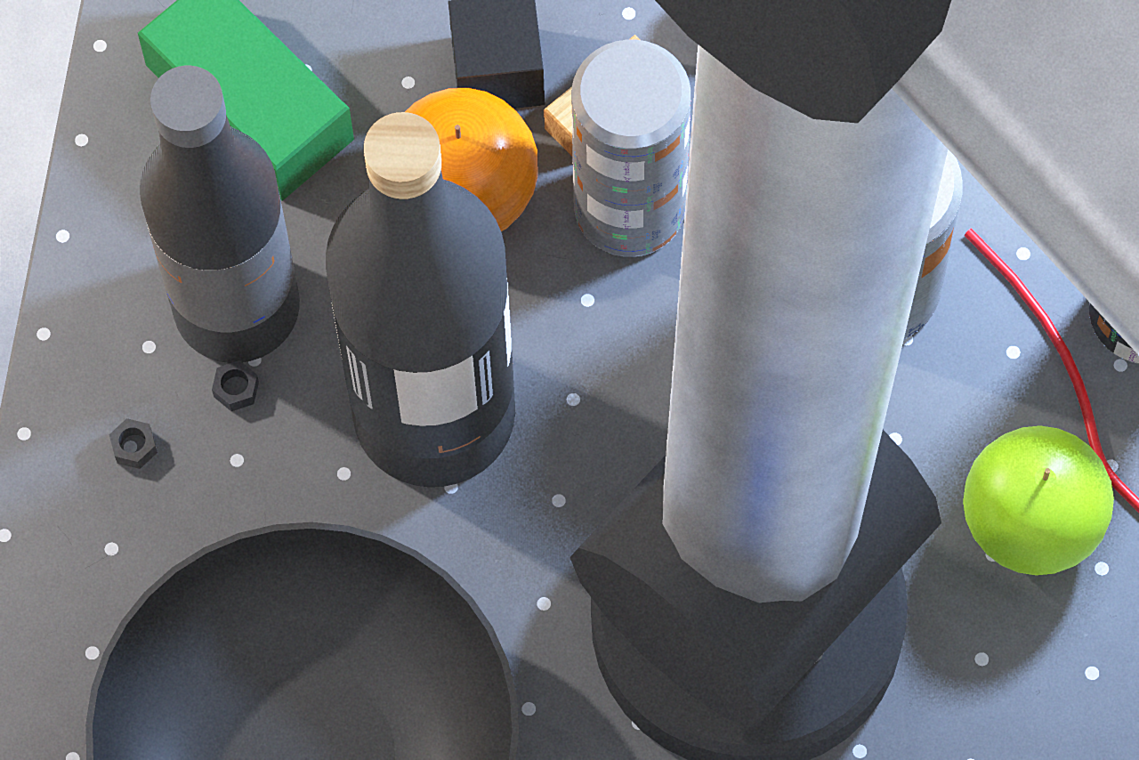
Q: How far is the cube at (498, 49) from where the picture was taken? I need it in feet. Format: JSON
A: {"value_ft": 6}
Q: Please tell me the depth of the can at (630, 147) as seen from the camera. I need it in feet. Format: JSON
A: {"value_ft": 6}
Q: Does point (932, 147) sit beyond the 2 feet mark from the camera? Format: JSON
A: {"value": true}
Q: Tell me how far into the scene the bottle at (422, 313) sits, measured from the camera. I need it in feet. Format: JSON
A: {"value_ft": 5}
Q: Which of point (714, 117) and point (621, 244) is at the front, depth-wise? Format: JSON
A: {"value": "point (714, 117)"}
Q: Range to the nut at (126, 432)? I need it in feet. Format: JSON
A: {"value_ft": 6}
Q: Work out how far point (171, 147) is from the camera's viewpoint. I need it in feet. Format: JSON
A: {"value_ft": 5}
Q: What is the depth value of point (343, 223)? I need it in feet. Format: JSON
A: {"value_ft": 5}
